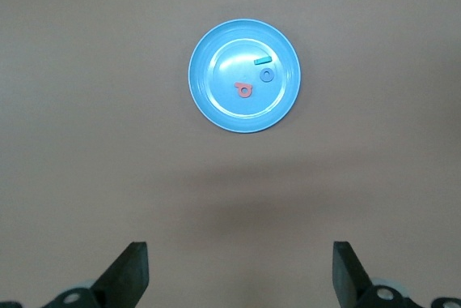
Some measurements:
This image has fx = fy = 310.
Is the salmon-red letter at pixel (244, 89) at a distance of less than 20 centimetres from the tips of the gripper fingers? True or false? false
